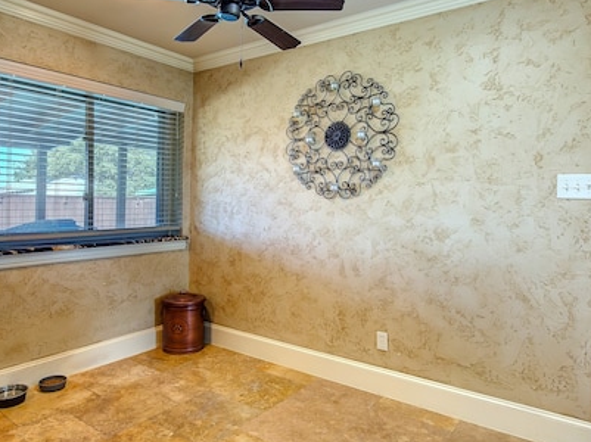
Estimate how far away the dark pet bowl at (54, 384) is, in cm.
280.0
